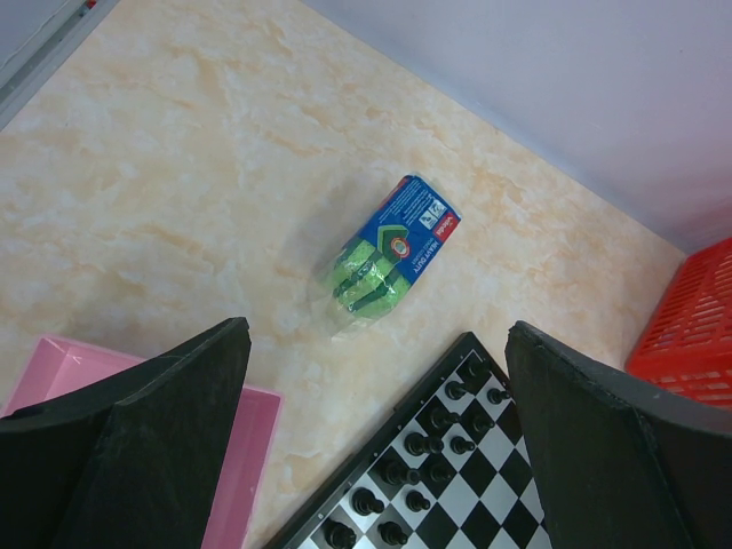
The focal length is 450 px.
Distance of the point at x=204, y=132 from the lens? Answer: The point at x=204, y=132 has a depth from the camera of 0.410 metres.
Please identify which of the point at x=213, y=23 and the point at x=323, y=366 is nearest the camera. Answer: Measured from the camera, the closer of the point at x=213, y=23 and the point at x=323, y=366 is the point at x=323, y=366.
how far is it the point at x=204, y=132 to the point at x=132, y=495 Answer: Measured in 3D, the distance from the point at x=204, y=132 to the point at x=132, y=495 is 0.388 metres.
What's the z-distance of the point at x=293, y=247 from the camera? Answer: Relative to the camera, the point at x=293, y=247 sits at a depth of 0.413 metres.
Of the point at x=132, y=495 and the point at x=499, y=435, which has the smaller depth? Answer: Comparing how far the point at x=132, y=495 and the point at x=499, y=435 are from the camera, the nearer is the point at x=132, y=495.
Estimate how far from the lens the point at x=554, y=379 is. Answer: Relative to the camera, the point at x=554, y=379 sits at a depth of 0.108 metres.
